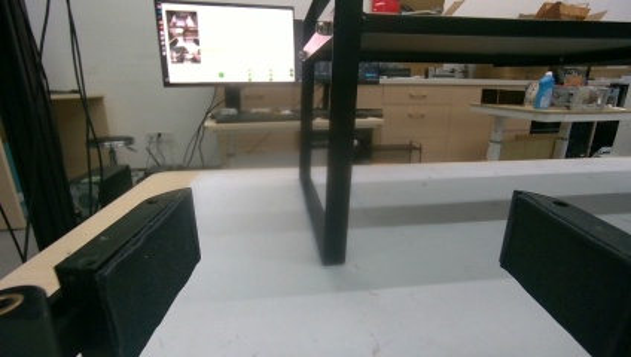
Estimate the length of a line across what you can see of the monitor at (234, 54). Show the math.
Physical span ≈ 61.4 cm
Edge pixels: (159, 52), (293, 57)
Span in the image = sqrt((293 - 159)^2 + (57 - 52)^2) = 134 px
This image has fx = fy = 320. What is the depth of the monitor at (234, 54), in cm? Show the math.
Depth = focal length * physical span / span in the image = 320 * 61.4 / 134 = 146.6 cm
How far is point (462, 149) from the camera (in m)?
2.53
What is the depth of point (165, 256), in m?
0.08
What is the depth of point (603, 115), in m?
1.45
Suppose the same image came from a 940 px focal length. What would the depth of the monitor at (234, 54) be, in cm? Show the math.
Depth = focal length * physical span / span in the image = 940 * 61.4 / 134 = 430.7 cm
